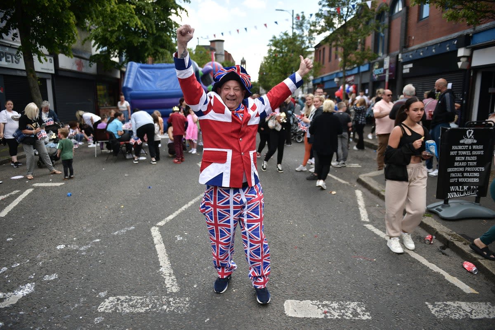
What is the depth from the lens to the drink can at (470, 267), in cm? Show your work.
Edge pixels: (463, 262), (477, 272)
Real span parallel to the image plane ≈ 19.1 cm
Apparent span = √((477 - 463)² + (272 - 262)²) = 17 px
Focal length ≈ 360 px
Distance = focal length × real span / apparent span = 360 × 19.1 / 17 = 404.5 cm
